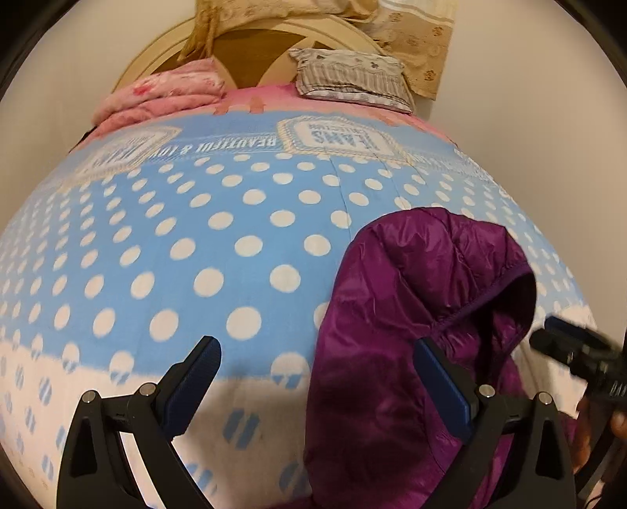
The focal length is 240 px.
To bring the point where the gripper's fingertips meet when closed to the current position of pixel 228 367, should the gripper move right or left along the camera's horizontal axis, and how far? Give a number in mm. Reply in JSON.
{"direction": "left", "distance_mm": 67}

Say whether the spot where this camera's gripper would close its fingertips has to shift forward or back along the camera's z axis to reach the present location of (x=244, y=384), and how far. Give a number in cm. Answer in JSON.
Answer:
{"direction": "forward", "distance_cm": 3.1}

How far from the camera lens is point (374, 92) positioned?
2.898 ft

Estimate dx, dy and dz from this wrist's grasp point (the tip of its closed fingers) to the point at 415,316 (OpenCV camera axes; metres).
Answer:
(0.066, -0.005, 0.021)

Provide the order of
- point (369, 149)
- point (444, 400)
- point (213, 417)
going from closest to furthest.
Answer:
point (444, 400) < point (213, 417) < point (369, 149)

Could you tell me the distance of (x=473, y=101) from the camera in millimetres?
1099

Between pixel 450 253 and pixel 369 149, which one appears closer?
pixel 450 253

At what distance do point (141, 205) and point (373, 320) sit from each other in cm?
34.8

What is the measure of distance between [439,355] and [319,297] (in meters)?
0.144

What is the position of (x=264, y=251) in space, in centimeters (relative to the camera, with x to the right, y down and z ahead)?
(-5.4, -2.1, 25.0)

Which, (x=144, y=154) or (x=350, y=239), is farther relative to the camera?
(x=144, y=154)

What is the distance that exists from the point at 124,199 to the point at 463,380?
448 millimetres

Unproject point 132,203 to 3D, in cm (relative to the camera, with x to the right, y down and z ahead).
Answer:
(-28.0, -10.3, 28.2)

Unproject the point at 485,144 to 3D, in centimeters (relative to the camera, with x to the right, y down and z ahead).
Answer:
(125.6, -94.3, 129.5)

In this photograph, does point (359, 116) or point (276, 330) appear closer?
point (276, 330)

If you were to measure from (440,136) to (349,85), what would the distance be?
0.463 meters

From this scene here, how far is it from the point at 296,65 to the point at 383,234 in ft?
4.206

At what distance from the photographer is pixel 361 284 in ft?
0.473

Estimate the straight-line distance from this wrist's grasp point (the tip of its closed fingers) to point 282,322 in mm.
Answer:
76

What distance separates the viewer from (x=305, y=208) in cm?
30.9

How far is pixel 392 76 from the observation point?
90.2 centimetres

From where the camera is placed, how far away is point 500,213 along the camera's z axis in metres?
0.416

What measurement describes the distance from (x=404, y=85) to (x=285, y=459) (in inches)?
60.70

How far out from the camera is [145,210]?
0.898 ft

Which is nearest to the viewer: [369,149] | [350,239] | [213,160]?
[350,239]

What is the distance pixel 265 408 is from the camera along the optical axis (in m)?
0.152

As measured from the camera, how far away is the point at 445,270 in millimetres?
148
